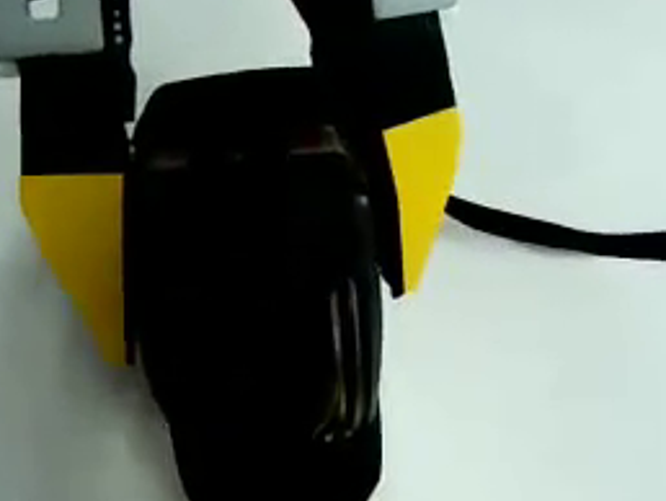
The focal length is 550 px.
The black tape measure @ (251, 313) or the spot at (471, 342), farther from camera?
The spot at (471, 342)
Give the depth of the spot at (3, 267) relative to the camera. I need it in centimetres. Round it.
18 centimetres
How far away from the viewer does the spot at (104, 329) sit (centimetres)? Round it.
11 centimetres
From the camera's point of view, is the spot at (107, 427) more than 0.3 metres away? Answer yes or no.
No
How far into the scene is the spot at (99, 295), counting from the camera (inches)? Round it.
4 inches
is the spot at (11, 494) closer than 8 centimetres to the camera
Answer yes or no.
No
